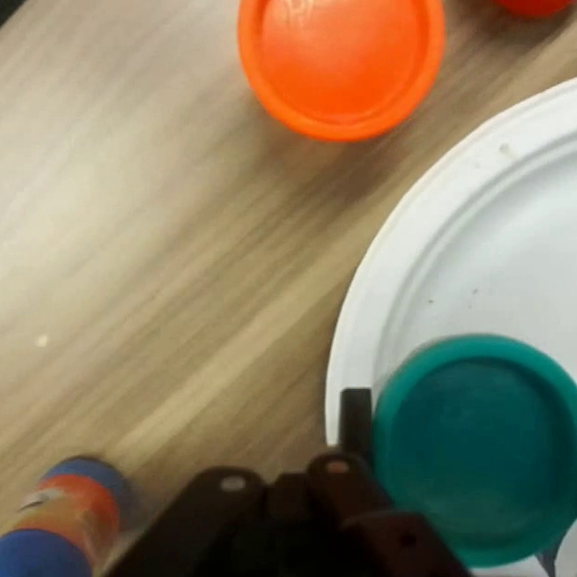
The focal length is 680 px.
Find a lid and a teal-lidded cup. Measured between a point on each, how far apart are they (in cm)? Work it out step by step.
Lid: pixel (339, 56), depth ≈ 16.8 cm
Teal-lidded cup: pixel (484, 423), depth ≈ 14.9 cm
Difference across the image ≈ 9.4 cm
Depth difference = 16.8 - 14.9 = 1.9 cm
Straight-line distance = √(difference across the image² + depth difference²) = √(9.4² + 1.9²) = 9.6 cm
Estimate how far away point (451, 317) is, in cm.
24.1
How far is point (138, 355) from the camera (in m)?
0.237
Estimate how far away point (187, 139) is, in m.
0.221
